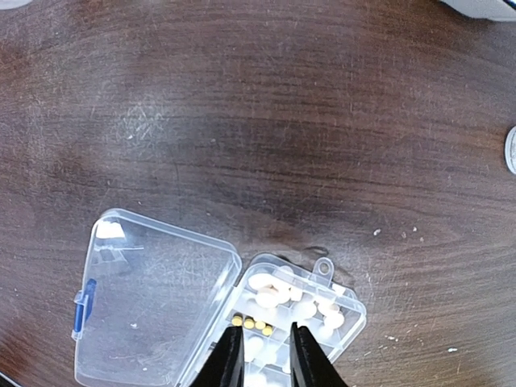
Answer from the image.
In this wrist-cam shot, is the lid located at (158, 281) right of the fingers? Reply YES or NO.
NO.
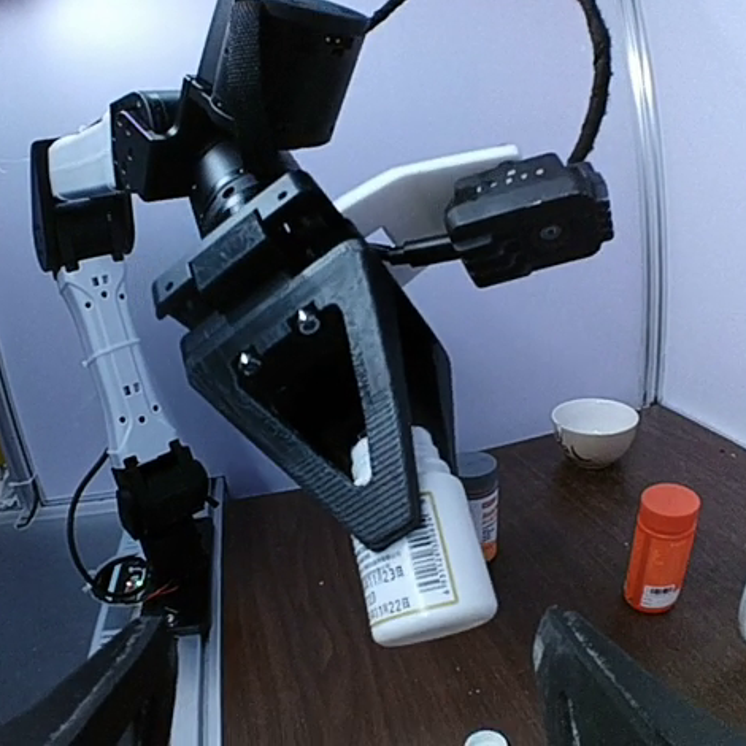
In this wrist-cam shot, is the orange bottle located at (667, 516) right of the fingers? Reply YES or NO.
YES.
